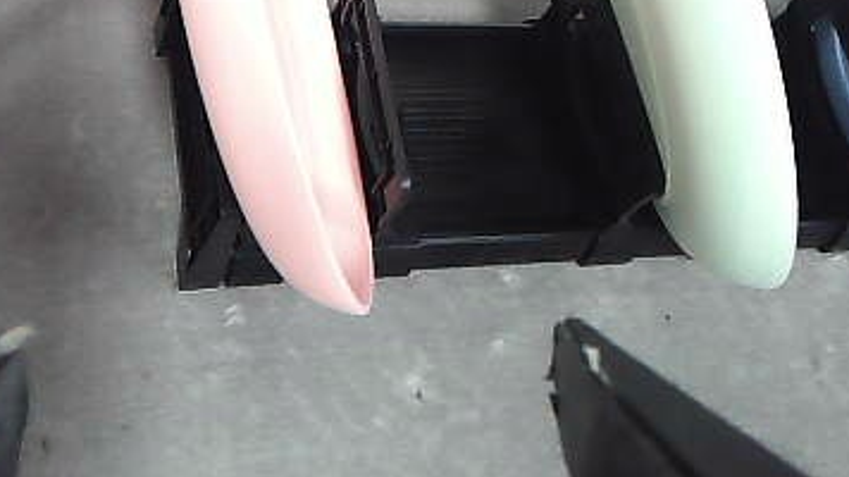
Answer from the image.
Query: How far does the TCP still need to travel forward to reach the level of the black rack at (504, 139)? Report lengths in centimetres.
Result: 34.9 cm
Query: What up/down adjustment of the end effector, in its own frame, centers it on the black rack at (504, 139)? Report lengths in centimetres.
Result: Down by 11.8 cm
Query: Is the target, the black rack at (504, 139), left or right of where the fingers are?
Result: Right
